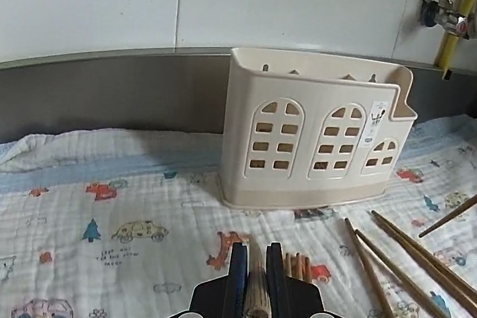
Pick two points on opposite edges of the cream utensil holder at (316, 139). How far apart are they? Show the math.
Real size ≈ 15.7 cm
Edge pixels: (312, 206), (325, 54)
Size in pixels = sqrt((325 - 312)^2 + (206 - 54)^2) = 153 px
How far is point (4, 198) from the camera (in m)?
0.288
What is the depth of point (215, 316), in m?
0.084
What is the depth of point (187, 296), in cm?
24.8
